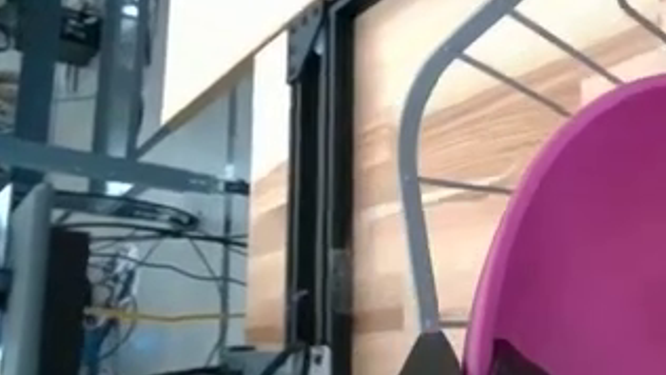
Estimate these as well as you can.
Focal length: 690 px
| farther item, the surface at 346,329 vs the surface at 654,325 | the surface at 346,329 |
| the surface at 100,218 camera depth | 287 cm |
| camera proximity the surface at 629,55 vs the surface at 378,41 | the surface at 629,55 |
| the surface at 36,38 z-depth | 290 cm |
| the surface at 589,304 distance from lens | 14 cm |
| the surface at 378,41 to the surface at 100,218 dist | 251 cm |
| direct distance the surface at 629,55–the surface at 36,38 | 290 cm |
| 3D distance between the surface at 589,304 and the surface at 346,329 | 41 cm |
